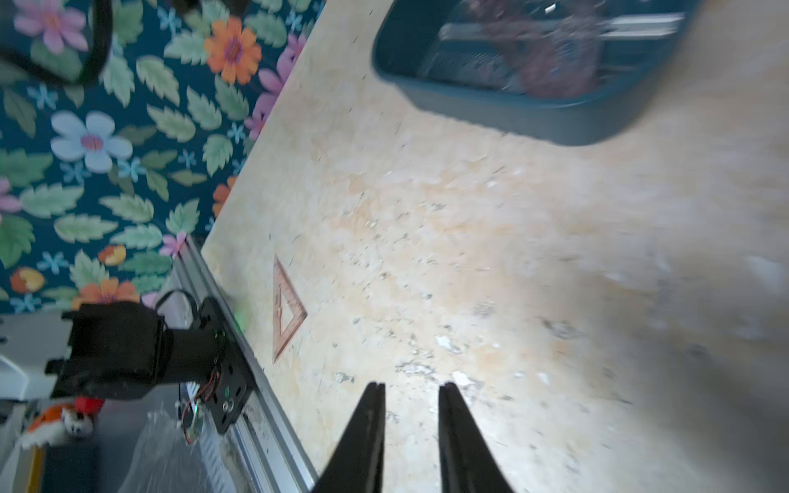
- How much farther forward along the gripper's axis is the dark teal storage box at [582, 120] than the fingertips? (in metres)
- roughly 0.119m
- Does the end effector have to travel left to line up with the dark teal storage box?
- no
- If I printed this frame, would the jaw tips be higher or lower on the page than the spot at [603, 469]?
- higher
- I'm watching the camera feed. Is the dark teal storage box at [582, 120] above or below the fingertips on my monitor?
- above
